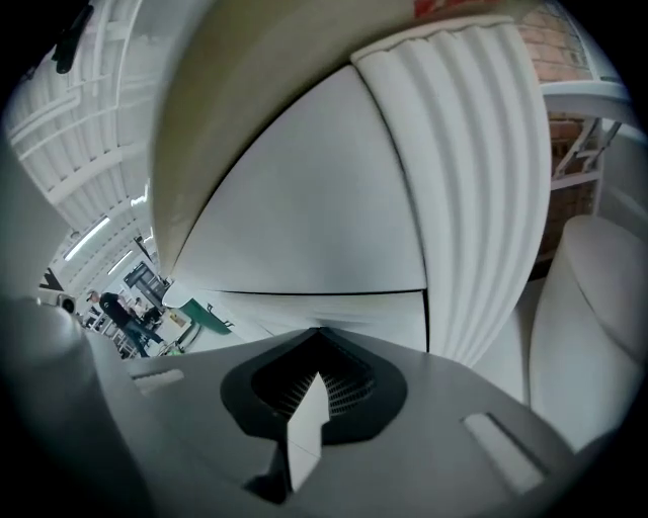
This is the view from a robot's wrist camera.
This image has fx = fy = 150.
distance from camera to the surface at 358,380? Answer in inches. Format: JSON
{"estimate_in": 2.4}
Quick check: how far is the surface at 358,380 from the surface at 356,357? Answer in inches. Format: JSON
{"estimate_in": 0.5}
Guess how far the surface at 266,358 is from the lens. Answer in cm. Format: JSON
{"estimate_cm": 6.3}
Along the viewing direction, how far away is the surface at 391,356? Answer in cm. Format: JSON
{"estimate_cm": 6.4}
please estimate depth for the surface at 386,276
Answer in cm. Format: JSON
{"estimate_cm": 8.0}
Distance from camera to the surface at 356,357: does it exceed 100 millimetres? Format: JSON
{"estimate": false}
